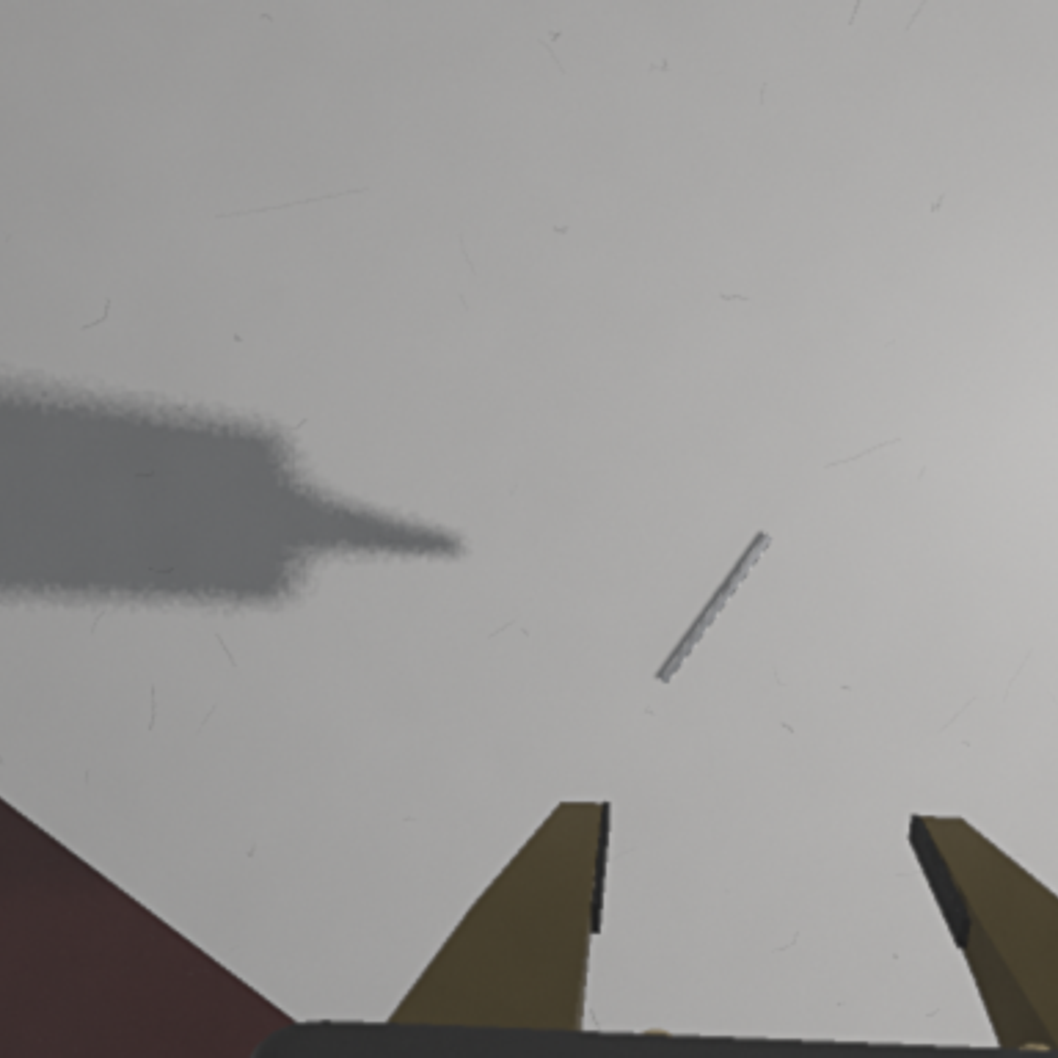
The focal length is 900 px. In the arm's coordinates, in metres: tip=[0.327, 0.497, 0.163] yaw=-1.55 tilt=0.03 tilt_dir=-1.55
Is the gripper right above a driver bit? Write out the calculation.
Driver bit: pixel (717, 607)
Where the gripper would land: (702, 587)
Error right in the image ≈ 0.004 m
Error up in the image ≈ -0.005 m
Image right, in the arm's axes = (cos(yaw), sin(yaw)) = (cos(-1.55), sin(-1.55)) = (0.021, -1.000)
Image up, in the arm's axes = (-sin(yaw), cos(yaw)) = (1.000, 0.021)
Move = error right · image right + error up · image up = 0.004 · (0.021, -1.000) + (-0.005) · (1.000, 0.021) = (-0.005, -0.004) m
Target = tip + move = (0.327, 0.497) + (-0.005, -0.004) = (0.322, 0.493) m
Distance to move = √((-0.005)² + (-0.004)²) = 0.006 m
Lined up (within 0.02 m)? 0.006 < 0.02, so yes
